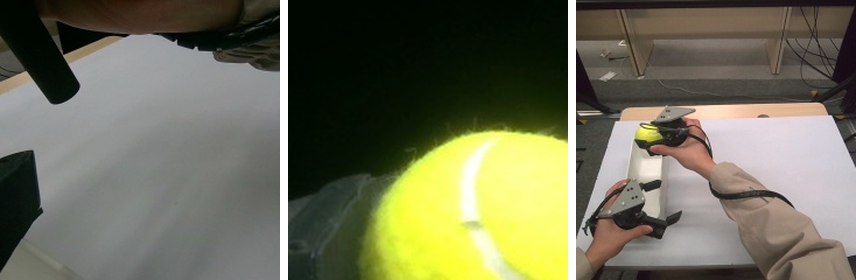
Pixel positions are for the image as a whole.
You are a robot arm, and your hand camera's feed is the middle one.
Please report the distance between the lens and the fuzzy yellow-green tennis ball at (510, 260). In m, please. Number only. 0.065
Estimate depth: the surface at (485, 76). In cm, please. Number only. 122.4
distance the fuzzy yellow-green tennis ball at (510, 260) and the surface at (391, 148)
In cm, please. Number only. 120.6
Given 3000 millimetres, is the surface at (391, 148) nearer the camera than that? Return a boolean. True
